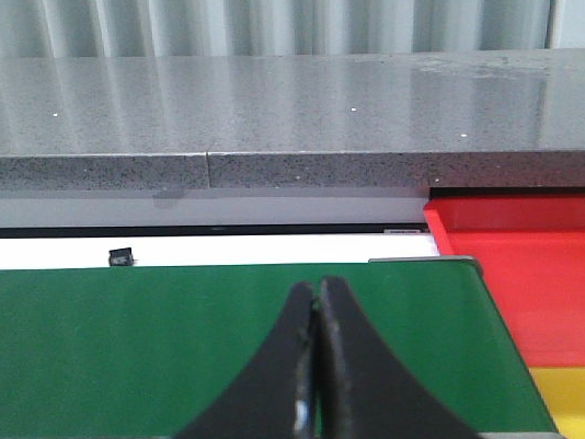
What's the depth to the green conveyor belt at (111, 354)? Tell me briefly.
In camera coordinates, the green conveyor belt at (111, 354) has a depth of 29.9 centimetres.
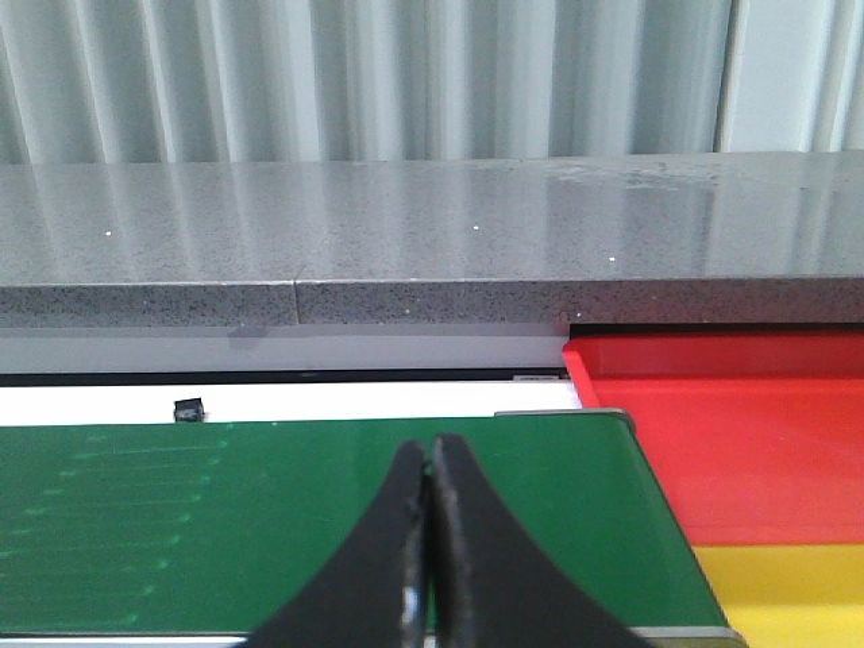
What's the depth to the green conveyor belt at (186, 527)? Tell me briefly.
In camera coordinates, the green conveyor belt at (186, 527) has a depth of 30.1 centimetres.
